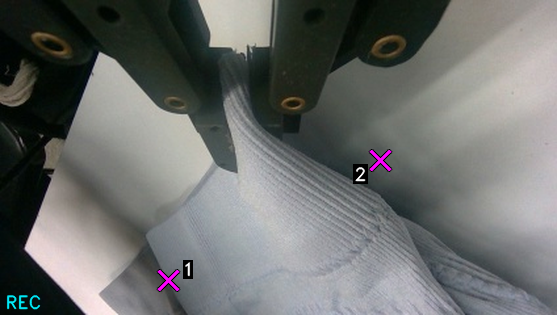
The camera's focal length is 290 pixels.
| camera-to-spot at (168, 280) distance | 206mm. |
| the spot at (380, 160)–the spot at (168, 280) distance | 172mm. |
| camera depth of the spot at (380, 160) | 124mm. |
